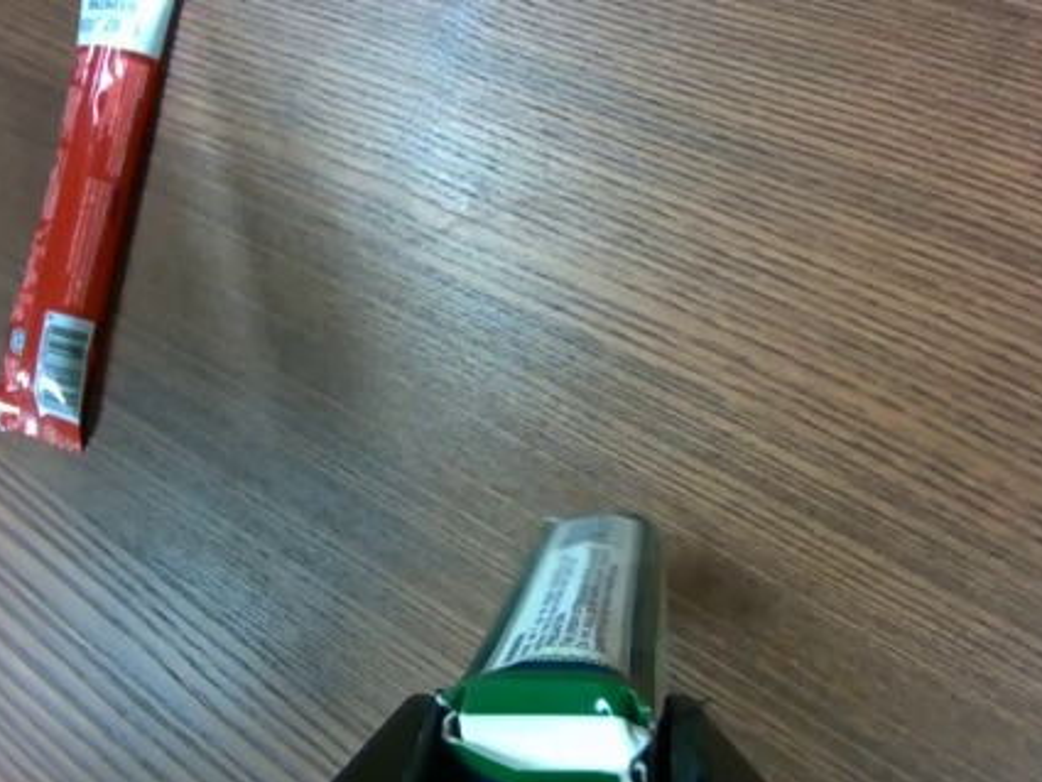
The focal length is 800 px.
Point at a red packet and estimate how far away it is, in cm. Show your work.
Position in the image: (45, 393)
Edge pixels: (42, 207), (123, 226)
Span in the image = sqrt((123 - 42)^2 + (226 - 207)^2) = 83 px
Actual span ≈ 2.7 cm
Distance from the camera = focal length * actual span / span in the image = 800 * 2.7 / 83 = 26.0 cm
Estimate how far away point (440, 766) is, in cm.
8.2
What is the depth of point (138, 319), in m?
0.247
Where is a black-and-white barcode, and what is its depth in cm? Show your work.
Position in the image: (64, 332)
Edge pixels: (54, 414), (69, 318)
Span in the image = sqrt((69 - 54)^2 + (414 - 318)^2) = 97 px
Actual span ≈ 3.1 cm
Distance from the camera = focal length * actual span / span in the image = 800 * 3.1 / 97 = 25.6 cm
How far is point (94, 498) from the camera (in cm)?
25.1
